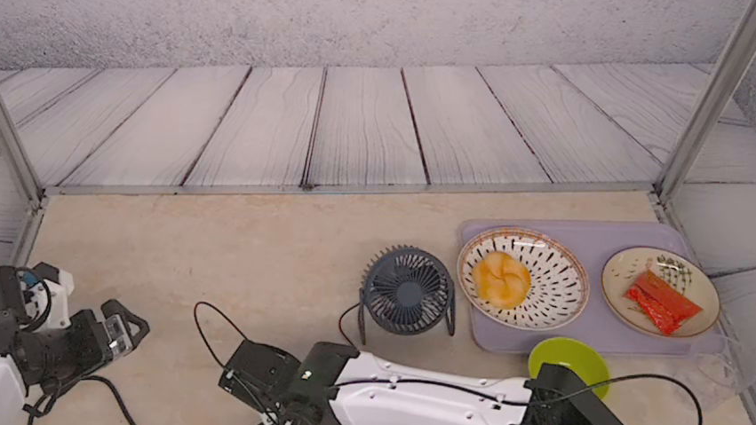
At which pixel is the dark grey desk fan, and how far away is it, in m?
(424, 271), 0.970 m
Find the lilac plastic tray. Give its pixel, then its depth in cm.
(598, 242), 112.0 cm
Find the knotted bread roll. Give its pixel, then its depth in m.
(502, 280), 1.049 m
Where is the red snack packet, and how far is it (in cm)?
(649, 295), 104.2 cm
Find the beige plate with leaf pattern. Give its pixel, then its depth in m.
(662, 291), 1.060 m
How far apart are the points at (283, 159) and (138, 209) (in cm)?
28.2
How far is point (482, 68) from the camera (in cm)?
107.9
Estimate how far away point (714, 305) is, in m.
1.023
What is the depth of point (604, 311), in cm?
103.2
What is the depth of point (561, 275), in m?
1.088
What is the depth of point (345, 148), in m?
1.197
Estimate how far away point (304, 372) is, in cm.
65.0
